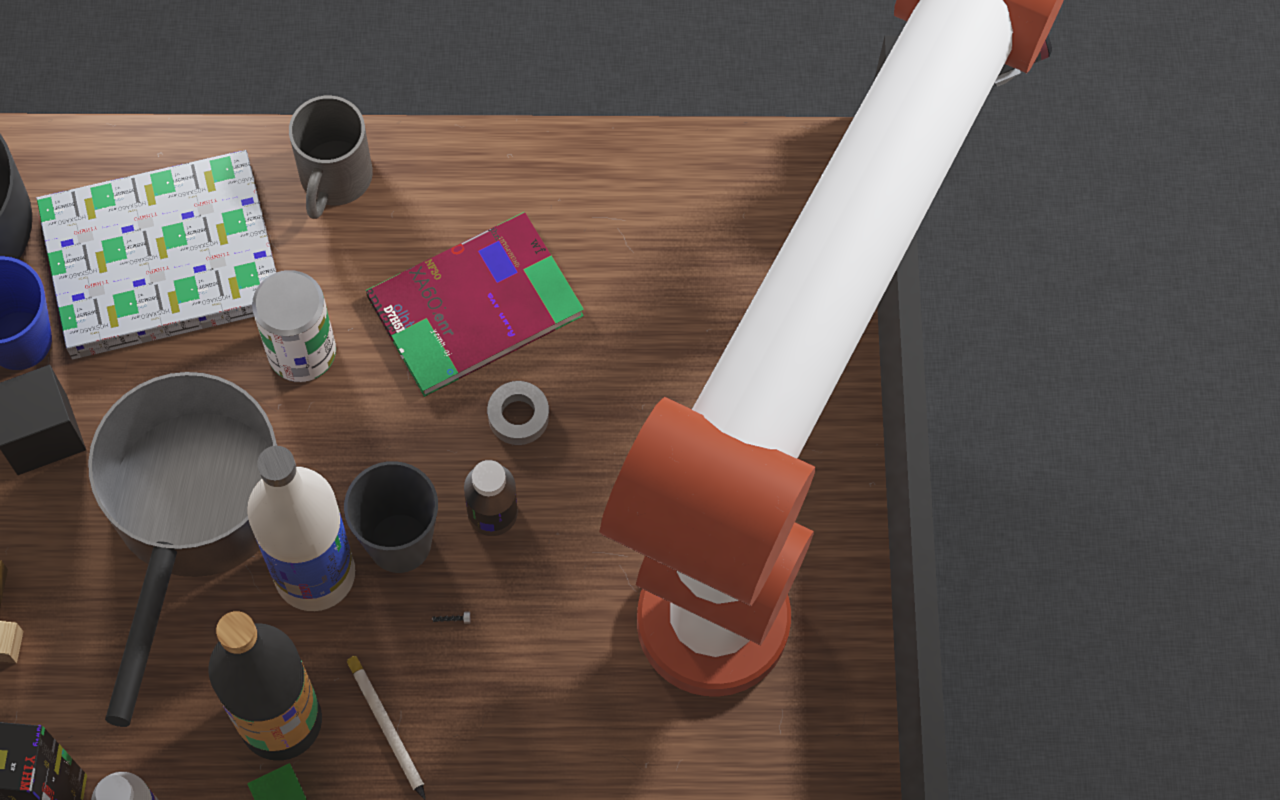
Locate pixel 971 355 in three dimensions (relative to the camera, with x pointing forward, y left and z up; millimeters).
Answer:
(3211, -452, 61)

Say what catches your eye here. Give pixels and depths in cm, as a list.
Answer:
- pen (386, 726): 213.4 cm

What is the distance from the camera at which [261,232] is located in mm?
2289

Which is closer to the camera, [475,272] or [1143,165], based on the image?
[475,272]

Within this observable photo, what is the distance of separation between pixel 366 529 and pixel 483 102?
1.27 m

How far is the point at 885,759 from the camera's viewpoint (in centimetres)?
214.5

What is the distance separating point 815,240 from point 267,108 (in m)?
1.76

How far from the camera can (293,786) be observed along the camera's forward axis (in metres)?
2.08

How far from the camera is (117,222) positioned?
228.9cm

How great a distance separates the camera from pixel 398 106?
332.9 centimetres

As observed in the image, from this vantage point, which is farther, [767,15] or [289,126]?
[767,15]

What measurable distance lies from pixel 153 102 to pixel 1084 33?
4.382 ft

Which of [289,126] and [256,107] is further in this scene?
[256,107]

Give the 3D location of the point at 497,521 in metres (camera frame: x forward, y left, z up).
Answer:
(2.175, 0.132, -0.112)

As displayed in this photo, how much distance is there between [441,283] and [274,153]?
228 millimetres

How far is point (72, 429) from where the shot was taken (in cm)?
217.9

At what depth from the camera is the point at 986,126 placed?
3.34m

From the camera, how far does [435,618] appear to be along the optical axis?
7.133 feet
